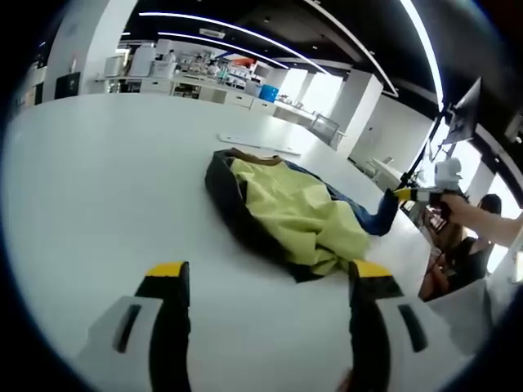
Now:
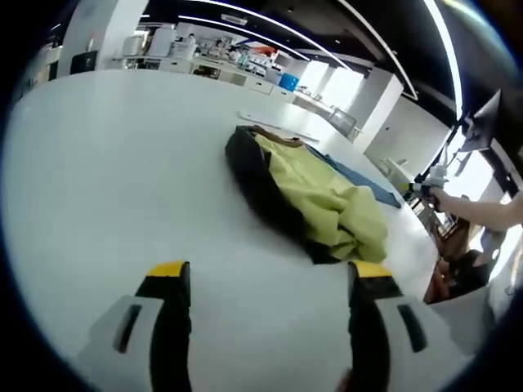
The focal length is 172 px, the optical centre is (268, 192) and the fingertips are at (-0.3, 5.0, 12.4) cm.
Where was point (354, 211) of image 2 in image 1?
[332, 228]
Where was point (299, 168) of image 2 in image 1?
[277, 189]
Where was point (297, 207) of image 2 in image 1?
[273, 235]
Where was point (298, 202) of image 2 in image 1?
[274, 230]
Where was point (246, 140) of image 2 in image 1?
[223, 170]
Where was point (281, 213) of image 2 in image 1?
[259, 241]
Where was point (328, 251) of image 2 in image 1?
[309, 269]
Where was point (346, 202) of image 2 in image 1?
[324, 222]
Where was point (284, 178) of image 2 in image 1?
[261, 205]
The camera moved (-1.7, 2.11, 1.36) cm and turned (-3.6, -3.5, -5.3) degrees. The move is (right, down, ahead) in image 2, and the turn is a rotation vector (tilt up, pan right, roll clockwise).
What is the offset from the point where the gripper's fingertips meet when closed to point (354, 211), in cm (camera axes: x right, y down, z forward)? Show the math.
Same point in image 1: (332, 228)
Lens distortion: too large to triangulate
Depth by eye ≈ 20.7 cm
Right of the camera ≈ 11.4 cm
Down from the camera ≈ 2.5 cm
From the fingertips = (right, down, depth) − fingertips = (11.4, 2.5, 20.7) − (-0.3, 5.0, 12.4) = (11.7, -2.5, 8.3) cm
Between the fingers? no
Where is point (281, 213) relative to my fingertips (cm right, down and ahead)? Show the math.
Same point in image 1: (259, 241)
Lens distortion: small
Without the rotation = (259, 241) rotated by (3.6, 3.5, 5.3) degrees = (266, 229)
Disparity in y = 229 − 213 = 16 px
Pixels from centre = 229 − 192 = 37 px
Depth = (focal length × move down − pixels from centre × move ahead) ÷ disparity = (172 × 2.11 − 37 × 1.36) ÷ 16 = (362.92 − 50.32) ÷ 16 = 312.6 ÷ 16 = 19.5 cm
Right of the camera = (x − centre x) × depth ÷ focal length = (281 − 268) × 19.5 ÷ 172 = 1.5 cm
Down from the camera = (y − centre y) × depth ÷ focal length = (213 − 192) × 19.5 ÷ 172 = 2.4 cm
From the fingertips = (right, down, depth) − fingertips = (1.5, 2.4, 19.5) − (-0.3, 5.0, 12.4) = (1.8, -2.6, 7.1) cm
Between the fingers? no
